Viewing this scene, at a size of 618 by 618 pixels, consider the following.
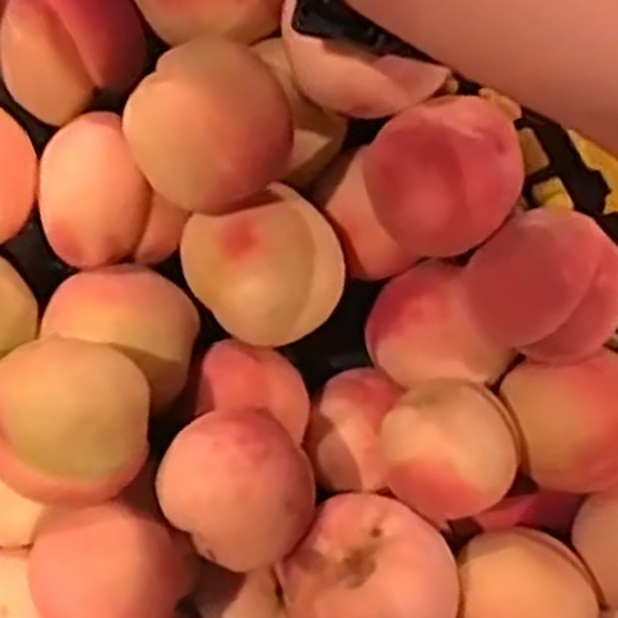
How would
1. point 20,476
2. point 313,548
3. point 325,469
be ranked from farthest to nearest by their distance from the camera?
point 325,469
point 313,548
point 20,476

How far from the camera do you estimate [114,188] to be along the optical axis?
16.72 inches

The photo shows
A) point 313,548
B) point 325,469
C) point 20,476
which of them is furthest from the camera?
point 325,469

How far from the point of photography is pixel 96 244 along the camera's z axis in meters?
0.435

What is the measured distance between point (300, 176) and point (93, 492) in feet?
0.608

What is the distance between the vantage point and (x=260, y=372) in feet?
1.488

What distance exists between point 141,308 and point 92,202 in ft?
0.166

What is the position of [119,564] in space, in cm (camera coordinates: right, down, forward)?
(-7.7, 10.4, 37.9)

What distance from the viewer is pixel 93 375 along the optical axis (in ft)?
1.233

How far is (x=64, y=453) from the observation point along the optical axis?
365mm

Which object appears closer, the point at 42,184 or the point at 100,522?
the point at 100,522

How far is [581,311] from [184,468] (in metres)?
0.184

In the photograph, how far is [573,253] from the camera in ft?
1.335

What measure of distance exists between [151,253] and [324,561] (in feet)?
0.542

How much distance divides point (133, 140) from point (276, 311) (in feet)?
0.311

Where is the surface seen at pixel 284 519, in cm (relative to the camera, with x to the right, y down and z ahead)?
(-1.1, 9.0, 40.1)

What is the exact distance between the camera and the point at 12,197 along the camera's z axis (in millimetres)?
431

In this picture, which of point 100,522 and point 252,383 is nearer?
point 100,522

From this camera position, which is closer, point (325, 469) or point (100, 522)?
point (100, 522)

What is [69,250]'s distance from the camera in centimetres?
44.3

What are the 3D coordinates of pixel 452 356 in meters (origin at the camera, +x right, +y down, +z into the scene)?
(0.069, 0.023, 0.464)

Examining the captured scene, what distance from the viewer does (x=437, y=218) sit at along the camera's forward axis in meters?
0.419
